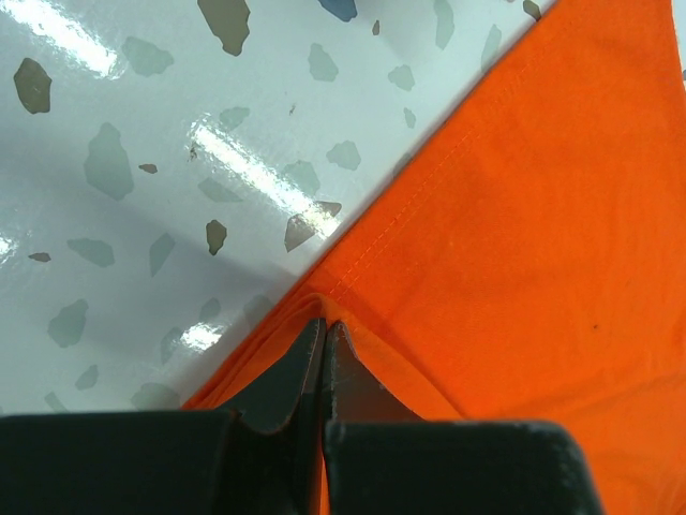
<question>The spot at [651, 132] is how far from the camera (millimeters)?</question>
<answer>approximately 244 mm</answer>
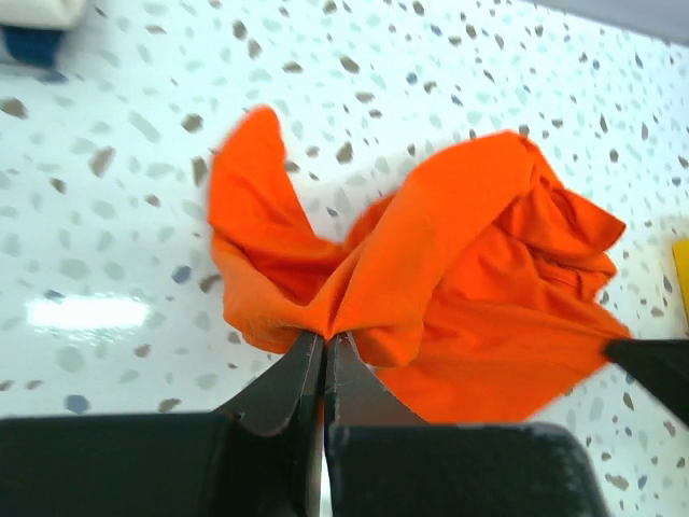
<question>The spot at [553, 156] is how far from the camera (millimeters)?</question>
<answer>approximately 494 mm</answer>
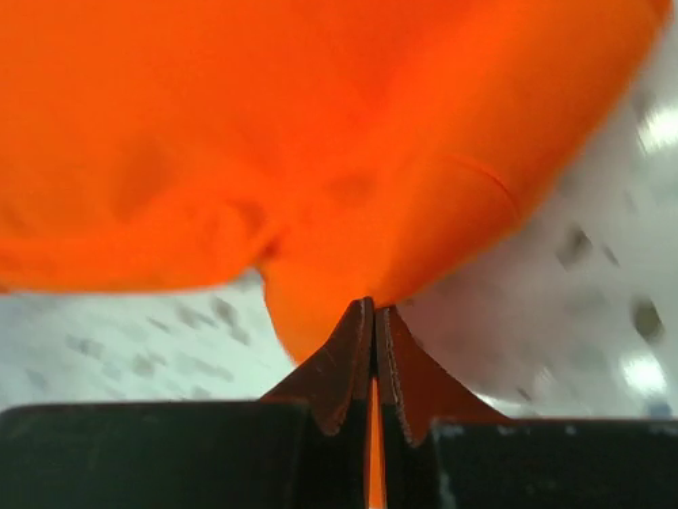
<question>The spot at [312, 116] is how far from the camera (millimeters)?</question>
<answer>approximately 303 mm</answer>
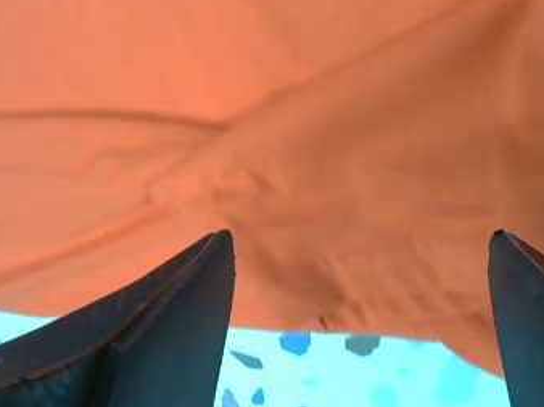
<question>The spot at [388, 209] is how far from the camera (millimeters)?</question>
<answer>approximately 230 mm</answer>
